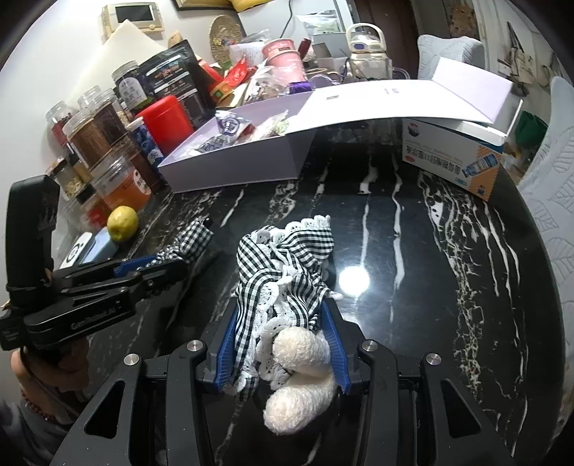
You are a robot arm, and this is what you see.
how far away is the spot at pixel [237, 206] from the camera in this shot
Tell me briefly.
I'd estimate 25.5cm.
So how far away from us is the spot at pixel [227, 237] in this picture? Tell me briefly.
It's about 22.4cm away.
camera to the spot at pixel [384, 365] longer than camera to the spot at pixel [239, 314]?
No
Camera distance of the spot at pixel [341, 422]? Tell me briefly.
Estimated at 9.6cm.
The spot at pixel [261, 294] is how far from the camera? Tell me briefly.
Roughly 10.3cm.
Let me know the depth of the spot at pixel [268, 312]. Tell me briefly.
I'd say 9.7cm.
